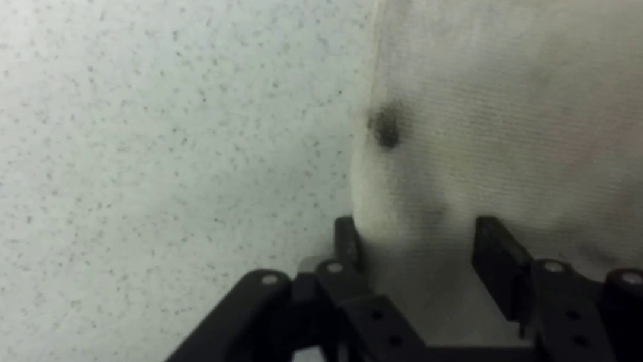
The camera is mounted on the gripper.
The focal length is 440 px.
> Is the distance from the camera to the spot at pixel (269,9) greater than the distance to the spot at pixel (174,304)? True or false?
False.
